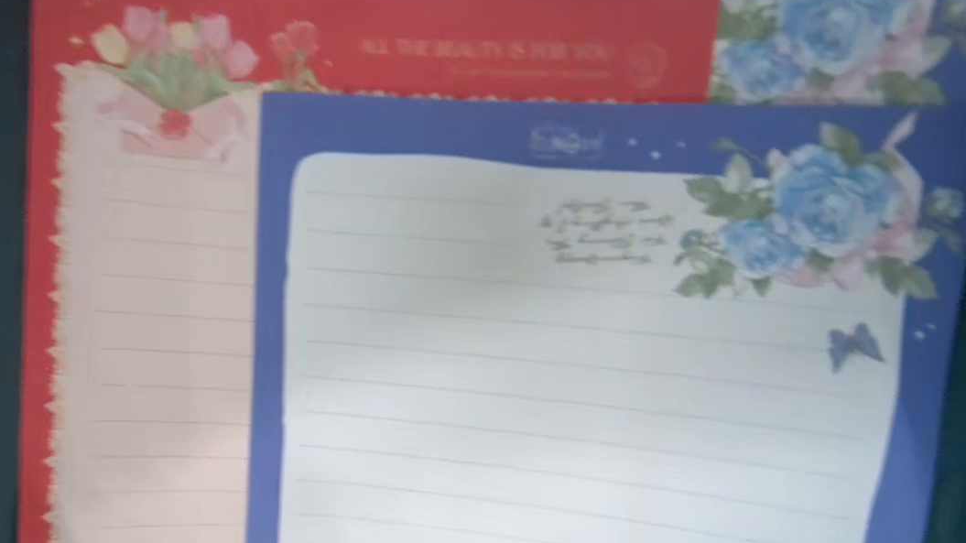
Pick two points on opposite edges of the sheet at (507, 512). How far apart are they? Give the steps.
True size: about 16.9 cm
Opposite edges: (249, 502), (922, 529)
Size in the image = sqrt((922 - 249)^2 + (529 - 502)^2) = 674 px
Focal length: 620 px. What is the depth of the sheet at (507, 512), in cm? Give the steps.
Depth = focal length * true size / size in the image = 620 * 16.9 / 674 = 15.5 cm
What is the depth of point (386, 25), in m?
0.16
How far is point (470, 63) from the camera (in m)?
0.15
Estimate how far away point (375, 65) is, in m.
0.16
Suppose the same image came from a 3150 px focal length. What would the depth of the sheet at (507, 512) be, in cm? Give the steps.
Depth = focal length * true size / size in the image = 3150 * 16.9 / 674 = 79.0 cm
